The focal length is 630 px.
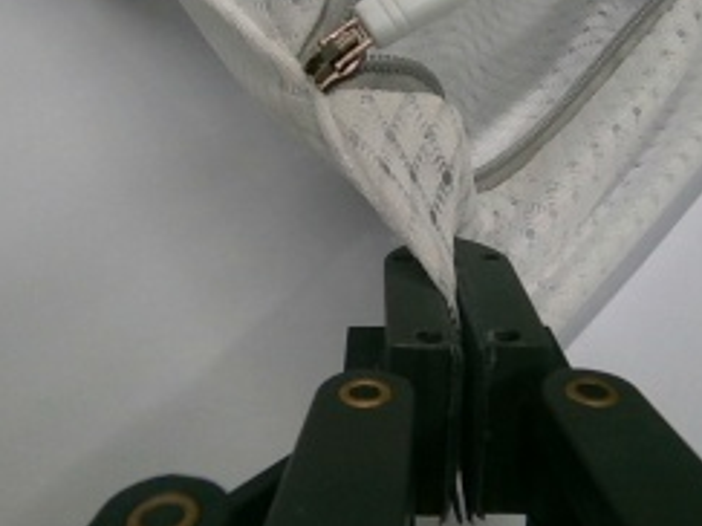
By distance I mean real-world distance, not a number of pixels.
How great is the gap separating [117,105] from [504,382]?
0.424 ft

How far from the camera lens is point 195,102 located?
0.164 m

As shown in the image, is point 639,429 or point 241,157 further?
point 241,157

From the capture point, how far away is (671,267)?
0.524ft

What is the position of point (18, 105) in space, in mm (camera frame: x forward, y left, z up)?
(160, 84, 40)

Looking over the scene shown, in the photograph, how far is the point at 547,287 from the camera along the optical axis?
0.396ft

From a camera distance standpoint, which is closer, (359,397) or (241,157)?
(359,397)

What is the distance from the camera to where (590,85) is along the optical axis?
15.2 cm

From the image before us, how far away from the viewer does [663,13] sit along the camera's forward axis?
6.57 inches

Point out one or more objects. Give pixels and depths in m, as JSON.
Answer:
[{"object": "zip slider", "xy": [342, 50], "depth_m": 0.111}]

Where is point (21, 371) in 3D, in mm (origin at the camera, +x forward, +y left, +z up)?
(129, 66, -22)

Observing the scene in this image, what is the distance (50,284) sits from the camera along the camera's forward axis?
0.138 m

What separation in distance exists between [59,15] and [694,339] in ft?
0.618

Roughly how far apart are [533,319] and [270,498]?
0.039 meters

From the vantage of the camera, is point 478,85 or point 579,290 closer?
point 579,290

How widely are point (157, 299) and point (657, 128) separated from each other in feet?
0.424

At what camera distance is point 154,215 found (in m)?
0.148

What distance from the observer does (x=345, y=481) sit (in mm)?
57
